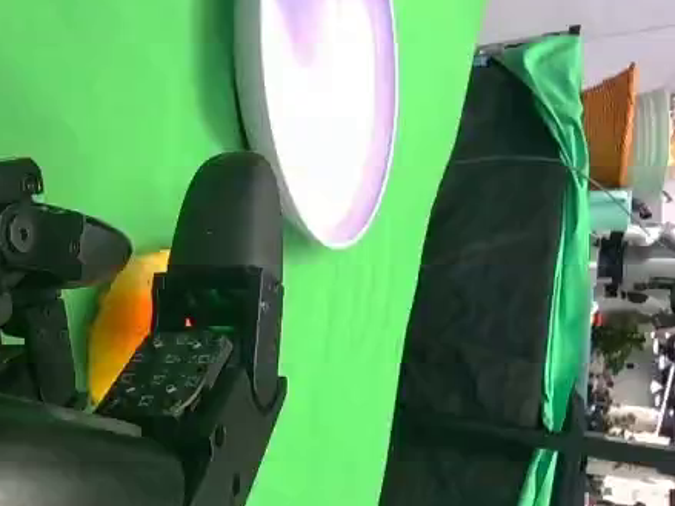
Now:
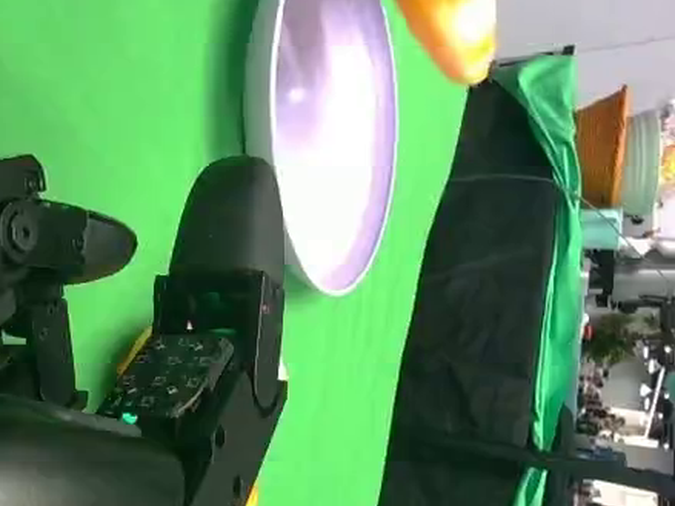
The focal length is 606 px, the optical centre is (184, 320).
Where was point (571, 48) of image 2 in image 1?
[576, 28]
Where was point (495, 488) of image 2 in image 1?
[504, 470]
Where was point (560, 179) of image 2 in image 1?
[567, 158]
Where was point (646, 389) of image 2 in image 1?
[657, 386]
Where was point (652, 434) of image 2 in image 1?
[663, 431]
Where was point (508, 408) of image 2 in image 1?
[516, 389]
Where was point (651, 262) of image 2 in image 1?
[660, 251]
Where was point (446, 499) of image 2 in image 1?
[454, 482]
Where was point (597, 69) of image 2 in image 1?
[603, 58]
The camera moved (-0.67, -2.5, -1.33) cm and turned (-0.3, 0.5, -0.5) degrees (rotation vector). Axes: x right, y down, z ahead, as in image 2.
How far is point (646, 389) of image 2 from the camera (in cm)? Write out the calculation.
Match in image 1: (657, 386)
Lens distortion: too large to triangulate
Depth ≈ 414.6 cm
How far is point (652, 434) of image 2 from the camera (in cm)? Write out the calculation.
Match in image 1: (663, 431)
Lens distortion: too large to triangulate
Depth ≈ 413.8 cm
